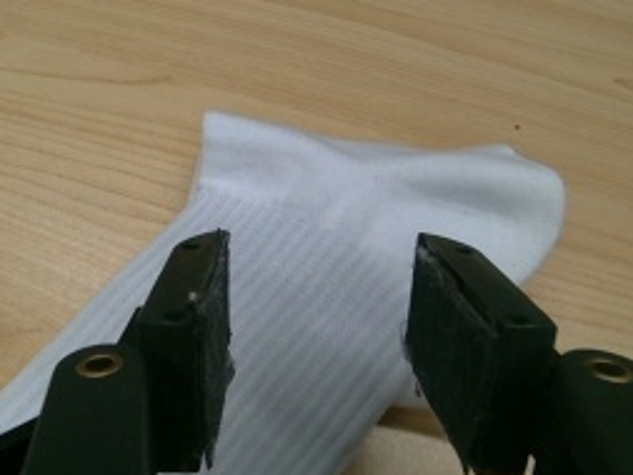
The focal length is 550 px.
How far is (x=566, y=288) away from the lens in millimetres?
159

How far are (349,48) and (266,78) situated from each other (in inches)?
1.40

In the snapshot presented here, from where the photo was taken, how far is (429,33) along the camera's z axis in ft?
0.71

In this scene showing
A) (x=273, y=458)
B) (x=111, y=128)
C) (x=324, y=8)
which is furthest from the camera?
(x=324, y=8)

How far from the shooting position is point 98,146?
6.52 inches

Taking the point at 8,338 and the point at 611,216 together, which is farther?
the point at 611,216

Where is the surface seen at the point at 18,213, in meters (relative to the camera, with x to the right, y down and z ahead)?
(-0.085, -0.007, 0.149)

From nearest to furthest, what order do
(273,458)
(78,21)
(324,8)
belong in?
(273,458) → (78,21) → (324,8)

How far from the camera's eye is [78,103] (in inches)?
6.86

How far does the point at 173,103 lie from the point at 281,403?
114 millimetres

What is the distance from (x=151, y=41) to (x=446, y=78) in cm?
10.7

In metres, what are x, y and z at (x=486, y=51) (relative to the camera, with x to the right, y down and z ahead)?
(0.064, -0.070, 0.214)

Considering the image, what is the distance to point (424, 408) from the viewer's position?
0.438ft

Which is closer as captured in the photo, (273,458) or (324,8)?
(273,458)

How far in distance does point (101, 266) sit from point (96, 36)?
9.6 cm

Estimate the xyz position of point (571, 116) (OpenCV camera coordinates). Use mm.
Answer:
(89, -42, 199)

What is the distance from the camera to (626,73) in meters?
0.22

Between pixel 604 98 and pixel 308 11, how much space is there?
0.11 meters

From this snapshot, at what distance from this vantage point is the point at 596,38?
0.743 ft

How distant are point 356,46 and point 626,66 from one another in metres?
0.10

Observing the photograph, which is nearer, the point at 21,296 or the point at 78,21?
the point at 21,296

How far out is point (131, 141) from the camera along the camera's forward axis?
0.17m

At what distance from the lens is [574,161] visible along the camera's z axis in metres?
0.19
